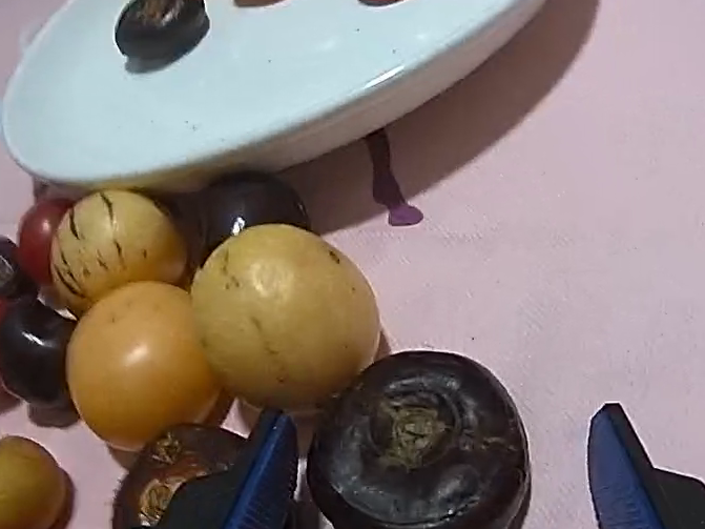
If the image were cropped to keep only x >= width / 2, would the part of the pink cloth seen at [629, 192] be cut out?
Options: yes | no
no
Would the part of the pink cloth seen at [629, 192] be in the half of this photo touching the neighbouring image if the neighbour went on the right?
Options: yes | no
yes
